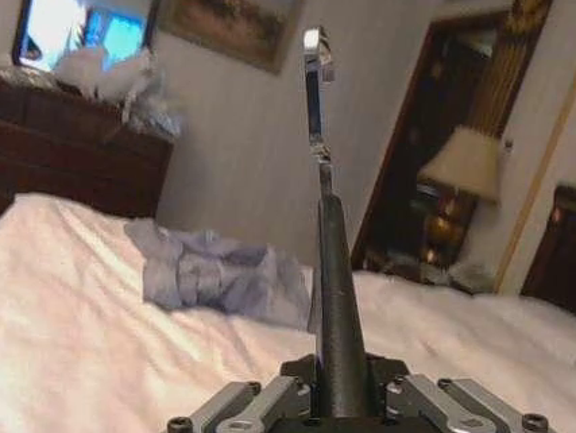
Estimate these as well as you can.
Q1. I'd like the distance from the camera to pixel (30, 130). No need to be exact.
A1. 9 ft

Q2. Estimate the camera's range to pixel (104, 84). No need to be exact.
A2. 10 ft

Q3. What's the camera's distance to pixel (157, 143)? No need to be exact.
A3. 10 ft

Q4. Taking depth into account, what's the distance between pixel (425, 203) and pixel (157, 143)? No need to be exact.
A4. 6 ft

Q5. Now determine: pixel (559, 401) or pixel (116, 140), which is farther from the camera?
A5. pixel (116, 140)

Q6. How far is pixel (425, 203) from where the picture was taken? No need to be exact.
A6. 12 ft

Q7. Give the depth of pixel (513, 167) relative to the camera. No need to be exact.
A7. 9 ft

